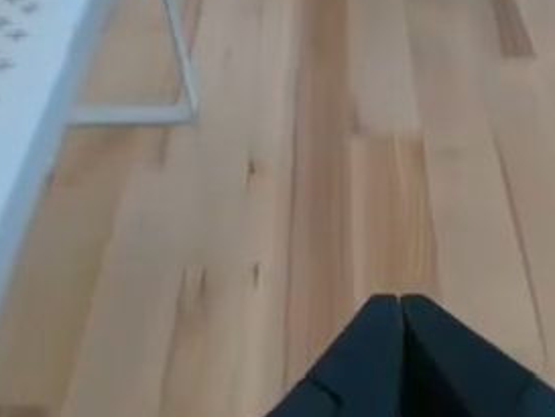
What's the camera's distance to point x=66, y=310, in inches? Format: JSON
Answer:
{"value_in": 13.5}
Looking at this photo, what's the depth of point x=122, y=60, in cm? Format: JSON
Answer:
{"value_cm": 48.7}
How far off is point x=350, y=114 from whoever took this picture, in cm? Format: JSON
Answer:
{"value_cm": 43.2}
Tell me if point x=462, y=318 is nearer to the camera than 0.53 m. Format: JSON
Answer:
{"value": true}
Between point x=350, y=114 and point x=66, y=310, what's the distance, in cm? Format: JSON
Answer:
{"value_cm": 21.1}
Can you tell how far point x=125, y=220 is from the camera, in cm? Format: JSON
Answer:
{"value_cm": 38.2}
